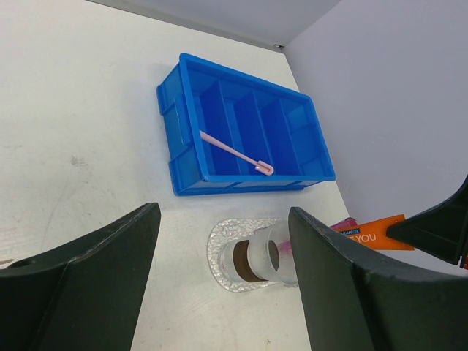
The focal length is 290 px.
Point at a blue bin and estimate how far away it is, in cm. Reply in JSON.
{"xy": [191, 168], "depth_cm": 39.7}
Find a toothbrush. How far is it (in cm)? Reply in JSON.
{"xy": [235, 151], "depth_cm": 45.1}
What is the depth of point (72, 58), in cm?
39.2
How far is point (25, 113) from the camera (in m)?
0.333
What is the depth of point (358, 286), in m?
0.066
